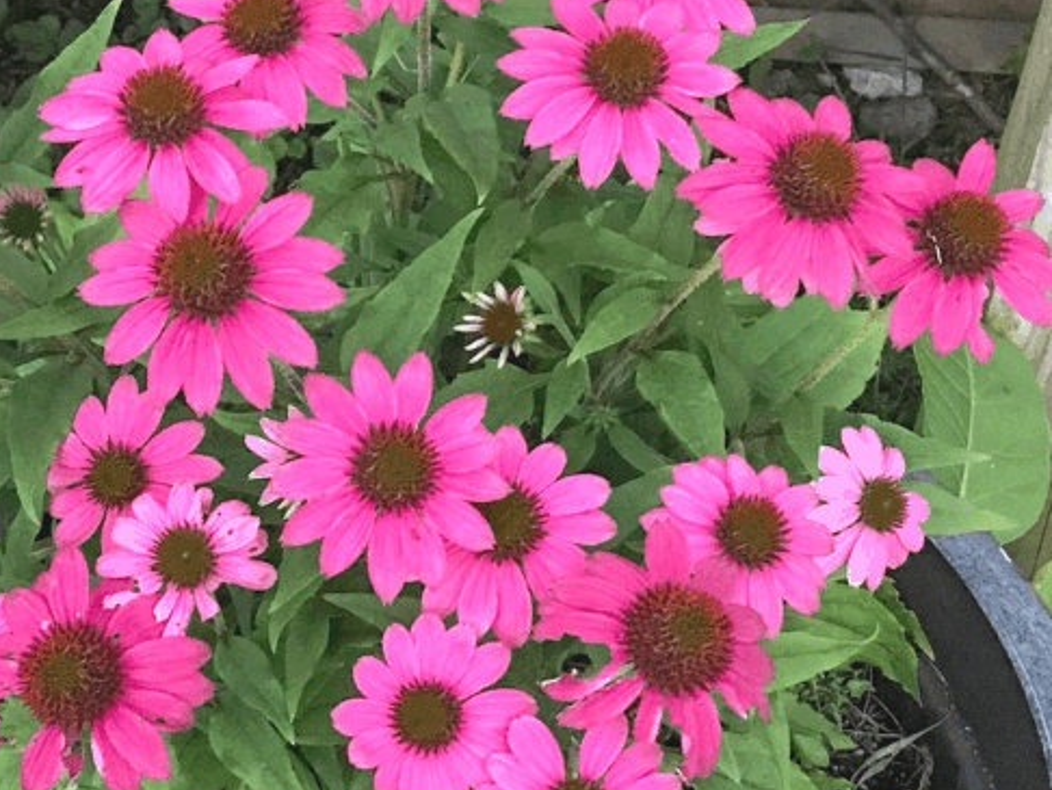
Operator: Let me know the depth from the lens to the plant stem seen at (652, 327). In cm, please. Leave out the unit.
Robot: 87
